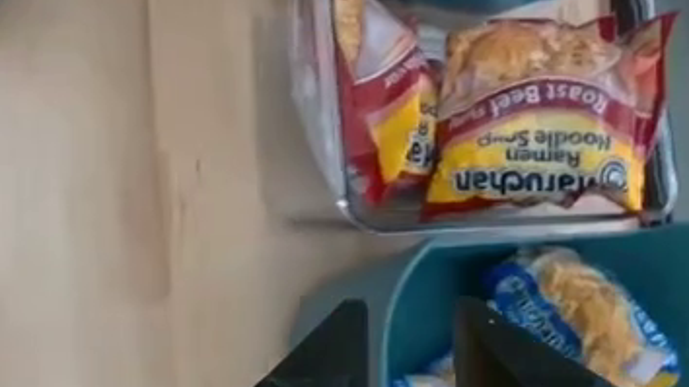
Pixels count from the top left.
Estimate the orange Maruchan packet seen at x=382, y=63's position minus the fingertip point, component-wise along the camera axes x right, y up, z backward, in inches.
(0.0, 3.5, -7.3)
